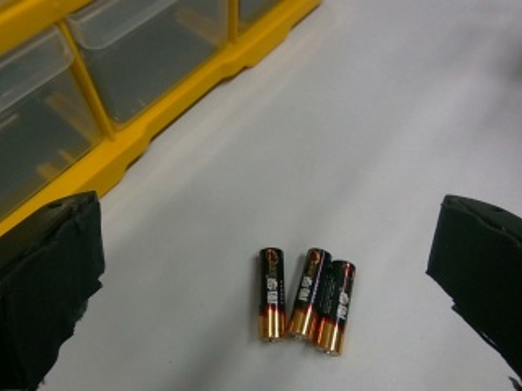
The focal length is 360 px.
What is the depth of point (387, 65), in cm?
29.5
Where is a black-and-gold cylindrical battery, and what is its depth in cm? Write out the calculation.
Position in the image: (273, 307)
Edge pixels: (271, 341), (273, 248)
Span in the image = √((273 − 271)² + (341 − 248)²) = 93 px
Actual span ≈ 4.8 cm
Distance from the camera = focal length × actual span ÷ span in the image = 360 × 4.8 ÷ 93 = 18.6 cm
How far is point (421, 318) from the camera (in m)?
0.194
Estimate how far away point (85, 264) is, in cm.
8.1
